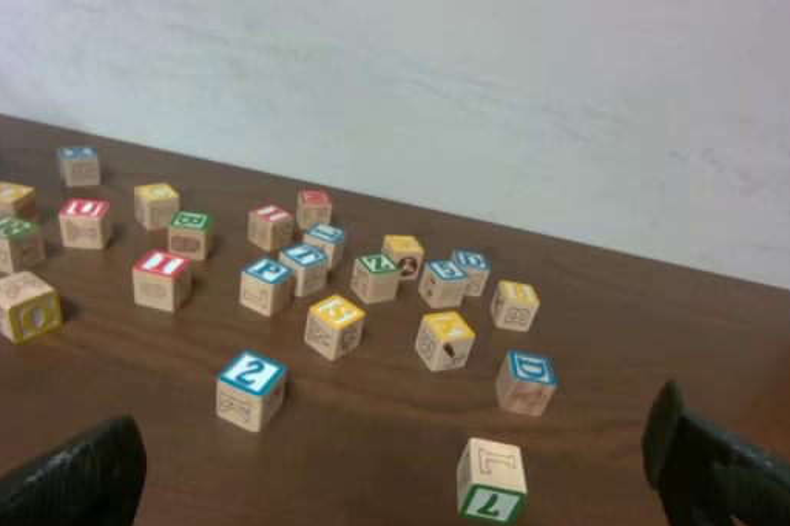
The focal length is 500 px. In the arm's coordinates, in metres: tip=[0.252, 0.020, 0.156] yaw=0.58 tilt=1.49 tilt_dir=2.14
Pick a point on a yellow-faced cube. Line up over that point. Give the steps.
Yellow-faced cube: pixel (446, 337)
Going straight down, the gripper lands: below the image
Error right in the image ≈ 0.063 m
Error up in the image ≈ 0.225 m
Image right, in the arm's axes = (cos(yaw), sin(yaw)) = (cos(0.58), sin(0.58)) = (0.836, 0.548)
Image up, in the arm's axes = (-sin(yaw), cos(yaw)) = (-0.548, 0.836)
Move = error right * image right + error up * image up = 0.063 * (0.836, 0.548) + 0.225 * (-0.548, 0.836) = (-0.071, 0.223) m
Goal = tip + move = (0.252, 0.020) + (-0.071, 0.223) = (0.181, 0.243) m
Distance to move = sqrt((-0.071)^2 + 0.223^2) = 0.234 m
Lined up already (within 0.02 m)? 0.234 >= 0.02, so no
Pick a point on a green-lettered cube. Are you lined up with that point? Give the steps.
Green-lettered cube: pixel (491, 485)
Going straight down, the gripper lands: below the image
Error right in the image ≈ 0.078 m
Error up in the image ≈ 0.108 m
Image right, in the arm's axes = (cos(yaw), sin(yaw)) = (cos(0.58), sin(0.58)) = (0.836, 0.548)
Image up, in the arm's axes = (-sin(yaw), cos(yaw)) = (-0.548, 0.836)
Move = error right * image right + error up * image up = 0.078 * (0.836, 0.548) + 0.108 * (-0.548, 0.836) = (0.006, 0.133) m
Goal = tip + move = (0.252, 0.020) + (0.006, 0.133) = (0.258, 0.153) m
Distance to move = sqrt(0.006^2 + 0.133^2) = 0.133 m
Lined up (within 0.02 m)? 0.133 >= 0.02, so no
